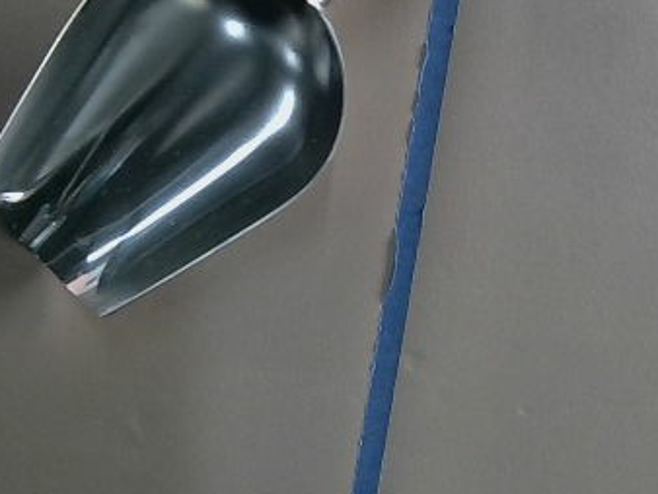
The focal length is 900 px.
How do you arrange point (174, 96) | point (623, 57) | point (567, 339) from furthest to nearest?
point (567, 339)
point (623, 57)
point (174, 96)

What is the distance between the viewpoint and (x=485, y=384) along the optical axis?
0.363 m

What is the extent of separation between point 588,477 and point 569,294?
0.250ft

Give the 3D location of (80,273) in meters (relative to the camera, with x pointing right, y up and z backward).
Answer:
(-0.092, -0.009, -0.335)

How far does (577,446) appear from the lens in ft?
1.211

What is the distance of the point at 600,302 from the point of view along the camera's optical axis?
0.357m

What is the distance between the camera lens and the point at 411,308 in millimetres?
357

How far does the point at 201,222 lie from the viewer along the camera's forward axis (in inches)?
12.75

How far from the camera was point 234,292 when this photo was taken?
1.165 feet

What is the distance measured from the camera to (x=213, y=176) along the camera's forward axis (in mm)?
319

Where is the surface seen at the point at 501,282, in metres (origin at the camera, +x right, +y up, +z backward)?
(0.067, -0.014, -0.355)

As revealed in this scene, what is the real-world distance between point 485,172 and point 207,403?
0.468 ft

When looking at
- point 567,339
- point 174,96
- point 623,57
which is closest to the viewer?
point 174,96

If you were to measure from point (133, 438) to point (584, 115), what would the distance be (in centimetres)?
21.8

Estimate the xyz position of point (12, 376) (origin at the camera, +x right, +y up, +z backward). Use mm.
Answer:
(-124, -50, -361)

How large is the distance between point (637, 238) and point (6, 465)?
10.43 inches

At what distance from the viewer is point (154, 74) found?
0.307 metres

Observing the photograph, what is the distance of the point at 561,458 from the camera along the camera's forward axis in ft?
1.214

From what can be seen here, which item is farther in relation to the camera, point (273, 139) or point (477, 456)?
point (477, 456)

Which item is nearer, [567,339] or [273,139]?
[273,139]

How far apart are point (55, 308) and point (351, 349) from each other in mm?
117

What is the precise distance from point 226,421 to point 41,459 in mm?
75
